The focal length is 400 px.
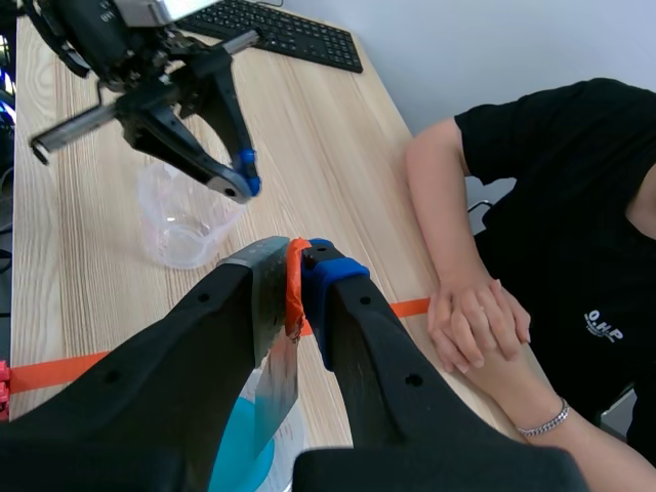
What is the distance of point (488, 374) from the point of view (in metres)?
0.464

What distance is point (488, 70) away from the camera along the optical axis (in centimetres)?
80.0

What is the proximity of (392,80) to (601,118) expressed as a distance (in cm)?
48.8

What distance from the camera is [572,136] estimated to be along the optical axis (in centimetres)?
53.2

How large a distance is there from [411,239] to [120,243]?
382 mm

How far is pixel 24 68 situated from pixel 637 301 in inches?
31.72

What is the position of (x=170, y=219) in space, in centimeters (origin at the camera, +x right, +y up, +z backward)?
(-17.7, 2.6, -43.3)

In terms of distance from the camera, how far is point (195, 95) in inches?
10.02

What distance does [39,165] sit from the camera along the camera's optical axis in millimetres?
406

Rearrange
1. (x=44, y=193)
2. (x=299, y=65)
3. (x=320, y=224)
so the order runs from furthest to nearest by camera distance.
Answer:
(x=299, y=65), (x=320, y=224), (x=44, y=193)

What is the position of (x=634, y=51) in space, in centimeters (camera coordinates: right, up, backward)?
(51.1, 32.6, -67.2)

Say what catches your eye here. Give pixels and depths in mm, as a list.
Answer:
- keyboard (298,39): 741 mm

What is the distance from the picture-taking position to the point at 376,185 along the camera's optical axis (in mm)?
629

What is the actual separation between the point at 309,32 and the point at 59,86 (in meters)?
0.462

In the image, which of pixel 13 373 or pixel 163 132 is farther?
pixel 13 373

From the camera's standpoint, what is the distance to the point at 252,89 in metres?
0.625

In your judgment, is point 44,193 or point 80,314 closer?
point 80,314

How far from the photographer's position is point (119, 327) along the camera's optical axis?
1.173 ft
